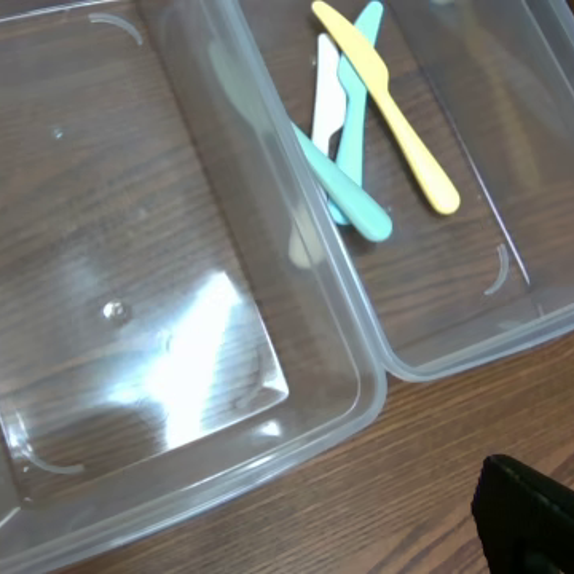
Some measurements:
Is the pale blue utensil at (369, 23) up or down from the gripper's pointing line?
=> Up
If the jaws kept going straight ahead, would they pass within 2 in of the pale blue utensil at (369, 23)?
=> No
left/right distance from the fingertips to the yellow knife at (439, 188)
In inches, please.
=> Right 5.5 in
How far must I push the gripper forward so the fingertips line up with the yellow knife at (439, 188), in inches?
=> 10.5 in
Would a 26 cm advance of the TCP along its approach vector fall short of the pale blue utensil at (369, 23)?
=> Yes
